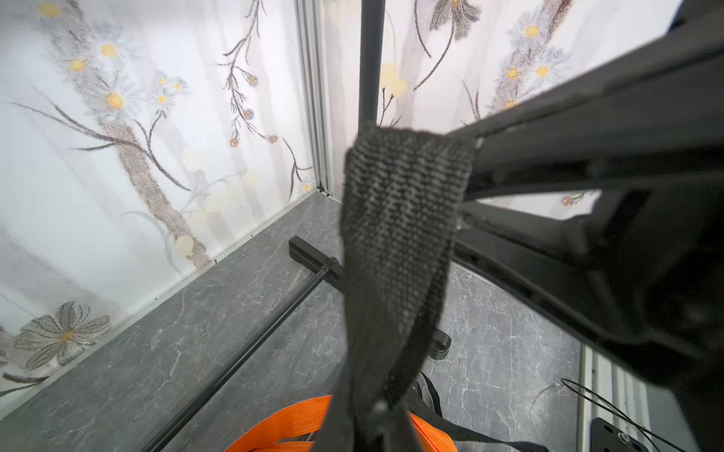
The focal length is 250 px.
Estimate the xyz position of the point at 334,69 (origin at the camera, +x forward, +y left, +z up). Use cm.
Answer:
(56.3, 7.5, 32.2)

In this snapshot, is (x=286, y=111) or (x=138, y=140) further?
(x=286, y=111)

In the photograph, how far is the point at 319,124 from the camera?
663 mm

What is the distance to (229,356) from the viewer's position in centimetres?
42.1

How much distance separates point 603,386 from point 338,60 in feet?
2.489

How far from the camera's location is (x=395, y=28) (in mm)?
454

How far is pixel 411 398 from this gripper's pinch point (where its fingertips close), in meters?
0.308

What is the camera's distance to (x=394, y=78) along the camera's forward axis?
0.503 metres

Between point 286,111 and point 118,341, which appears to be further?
point 286,111

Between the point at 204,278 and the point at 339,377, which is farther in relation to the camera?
the point at 204,278

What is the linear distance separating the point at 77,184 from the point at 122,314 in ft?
0.749

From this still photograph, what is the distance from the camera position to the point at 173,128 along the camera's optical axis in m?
0.431

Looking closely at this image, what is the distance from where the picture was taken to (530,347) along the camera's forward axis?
468mm

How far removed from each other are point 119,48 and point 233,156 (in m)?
0.216

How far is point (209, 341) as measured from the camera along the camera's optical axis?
0.435m

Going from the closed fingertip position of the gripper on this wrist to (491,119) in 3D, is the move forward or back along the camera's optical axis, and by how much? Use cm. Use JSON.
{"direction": "back", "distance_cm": 3.8}

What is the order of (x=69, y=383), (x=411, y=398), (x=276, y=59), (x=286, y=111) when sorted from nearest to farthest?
(x=411, y=398), (x=69, y=383), (x=276, y=59), (x=286, y=111)

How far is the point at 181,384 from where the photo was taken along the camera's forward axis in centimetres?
38.9

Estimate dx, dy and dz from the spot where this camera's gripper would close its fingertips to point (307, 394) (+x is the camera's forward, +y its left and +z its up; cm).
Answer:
(29.7, 9.4, -19.7)

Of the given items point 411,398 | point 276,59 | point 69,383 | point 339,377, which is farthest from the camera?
point 276,59

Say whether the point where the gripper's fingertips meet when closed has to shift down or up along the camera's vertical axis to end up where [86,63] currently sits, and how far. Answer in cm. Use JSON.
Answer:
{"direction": "up", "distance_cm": 24.8}

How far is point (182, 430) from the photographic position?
0.352m

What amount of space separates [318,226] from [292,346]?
277 mm

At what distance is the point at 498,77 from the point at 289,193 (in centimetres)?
54.1

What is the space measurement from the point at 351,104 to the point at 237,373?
1.788ft

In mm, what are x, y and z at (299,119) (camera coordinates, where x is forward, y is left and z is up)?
(640, 173, 248)

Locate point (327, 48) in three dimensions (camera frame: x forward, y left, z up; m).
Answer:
(0.546, 0.089, 0.355)
